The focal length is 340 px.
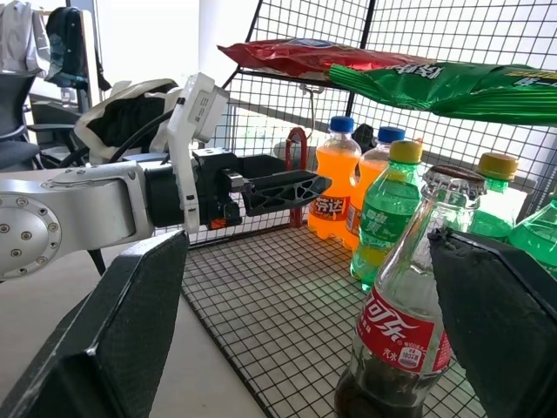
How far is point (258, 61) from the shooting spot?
0.275 metres

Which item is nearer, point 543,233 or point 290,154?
point 543,233

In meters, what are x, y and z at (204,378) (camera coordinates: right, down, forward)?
(-0.051, 0.126, 0.251)

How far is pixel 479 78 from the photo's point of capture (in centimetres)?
16.2

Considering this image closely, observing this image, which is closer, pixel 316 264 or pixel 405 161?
pixel 405 161

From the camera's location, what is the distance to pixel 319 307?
13.20 inches

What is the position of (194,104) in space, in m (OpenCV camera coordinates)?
(-0.055, -0.072, 0.236)

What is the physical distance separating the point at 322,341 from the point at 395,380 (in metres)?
0.107

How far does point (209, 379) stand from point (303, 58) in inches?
9.51

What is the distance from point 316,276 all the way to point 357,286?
4.5 cm

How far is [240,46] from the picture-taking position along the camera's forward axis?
29.7 centimetres

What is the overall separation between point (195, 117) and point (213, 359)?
18.5 cm

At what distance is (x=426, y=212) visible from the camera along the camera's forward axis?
7.21 inches

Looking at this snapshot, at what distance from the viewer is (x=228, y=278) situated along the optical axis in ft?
1.186

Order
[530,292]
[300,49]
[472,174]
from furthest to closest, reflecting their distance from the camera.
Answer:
[300,49]
[472,174]
[530,292]

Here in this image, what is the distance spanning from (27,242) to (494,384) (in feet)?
0.804

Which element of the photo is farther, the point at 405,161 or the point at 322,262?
the point at 322,262

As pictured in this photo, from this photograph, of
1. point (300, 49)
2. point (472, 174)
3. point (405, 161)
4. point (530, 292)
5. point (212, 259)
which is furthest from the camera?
point (212, 259)

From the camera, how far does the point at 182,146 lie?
23.8 centimetres

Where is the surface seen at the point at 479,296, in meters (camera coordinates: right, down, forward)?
(0.045, 0.020, 0.075)

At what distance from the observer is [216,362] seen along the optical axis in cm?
26.5

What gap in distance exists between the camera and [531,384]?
0.200 ft
